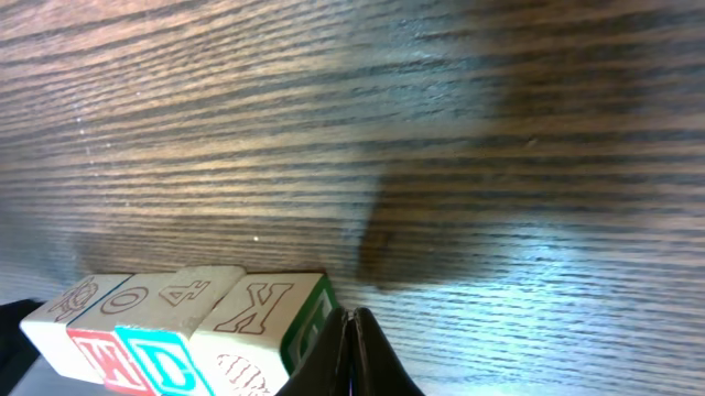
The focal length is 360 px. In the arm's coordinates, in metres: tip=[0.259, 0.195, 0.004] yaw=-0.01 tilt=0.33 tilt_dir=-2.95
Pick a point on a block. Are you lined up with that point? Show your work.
Block: pixel (45, 323)
Going straight down, the gripper lands at: (363, 293)
Error right in the image ≈ -0.111 m
Error up in the image ≈ -0.025 m
Image right, in the arm's axes = (cos(yaw), sin(yaw)) = (cos(-0.01), sin(-0.01)) = (1.000, -0.010)
Image up, in the arm's axes = (-sin(yaw), cos(yaw)) = (0.010, 1.000)
Move = error right × image right + error up × image up = -0.111 × (1.000, -0.010) + (-0.025) × (0.010, 1.000) = (-0.111, -0.024) m
Target = tip + move = (0.259, 0.195) + (-0.111, -0.024) = (0.148, 0.171) m
Distance to move = √((-0.111)² + (-0.024)²) = 0.114 m
Lined up (within 0.02 m)? 0.114 ≥ 0.02, so no
